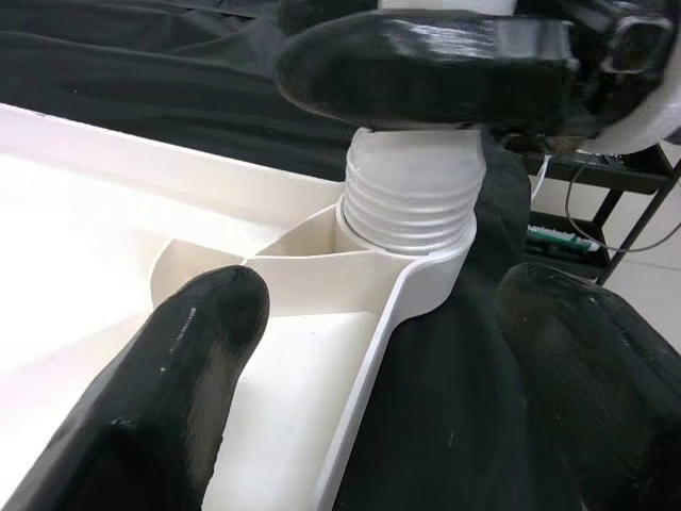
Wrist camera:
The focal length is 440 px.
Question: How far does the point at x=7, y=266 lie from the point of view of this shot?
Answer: Depth: 18.8 centimeters.

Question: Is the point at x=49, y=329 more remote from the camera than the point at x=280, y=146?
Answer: No.

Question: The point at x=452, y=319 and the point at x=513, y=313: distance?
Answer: The distance is about 9.1 centimeters.

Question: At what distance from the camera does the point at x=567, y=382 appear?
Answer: The depth is 7.2 centimeters.

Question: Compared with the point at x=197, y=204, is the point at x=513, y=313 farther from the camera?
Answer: No.

